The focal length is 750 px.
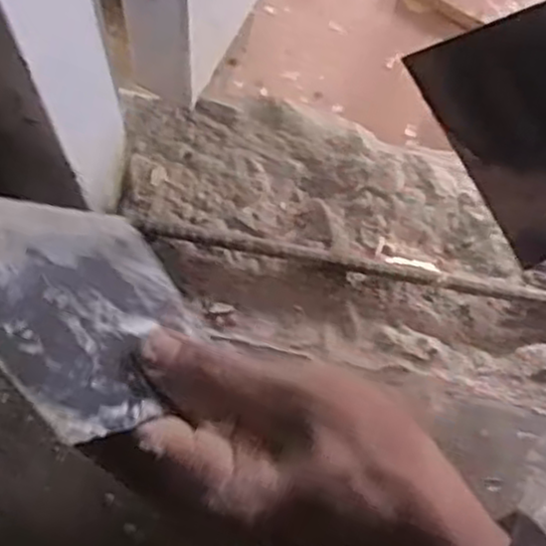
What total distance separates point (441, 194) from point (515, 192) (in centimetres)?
9.9

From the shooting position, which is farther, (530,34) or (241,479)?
(530,34)

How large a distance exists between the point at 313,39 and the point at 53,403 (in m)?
0.69

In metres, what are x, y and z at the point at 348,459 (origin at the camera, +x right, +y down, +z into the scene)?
(0.024, 0.060, 0.236)

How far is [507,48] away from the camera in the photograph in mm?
335

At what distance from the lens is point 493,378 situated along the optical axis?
442 mm

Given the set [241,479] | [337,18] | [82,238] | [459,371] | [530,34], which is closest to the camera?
[241,479]

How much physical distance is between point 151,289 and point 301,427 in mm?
103

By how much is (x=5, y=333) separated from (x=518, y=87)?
0.25 meters

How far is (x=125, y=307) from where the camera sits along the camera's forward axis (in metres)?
0.28

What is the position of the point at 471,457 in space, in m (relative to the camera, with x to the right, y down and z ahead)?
(0.114, 0.106, 0.427)

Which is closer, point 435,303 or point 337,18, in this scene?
point 435,303

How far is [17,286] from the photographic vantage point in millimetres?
233

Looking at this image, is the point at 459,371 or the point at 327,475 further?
the point at 459,371

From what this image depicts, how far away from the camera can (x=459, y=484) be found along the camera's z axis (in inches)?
10.53

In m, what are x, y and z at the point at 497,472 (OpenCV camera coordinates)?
(0.129, 0.115, 0.426)

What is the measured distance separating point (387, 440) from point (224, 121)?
0.942 ft

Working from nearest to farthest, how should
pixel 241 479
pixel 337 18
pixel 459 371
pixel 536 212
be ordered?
pixel 241 479
pixel 536 212
pixel 459 371
pixel 337 18

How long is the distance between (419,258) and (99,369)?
0.929 feet

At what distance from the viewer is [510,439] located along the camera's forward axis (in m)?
0.43

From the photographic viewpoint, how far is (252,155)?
0.48 metres

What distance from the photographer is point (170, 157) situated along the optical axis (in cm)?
47.2

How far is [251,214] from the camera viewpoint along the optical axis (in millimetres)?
468
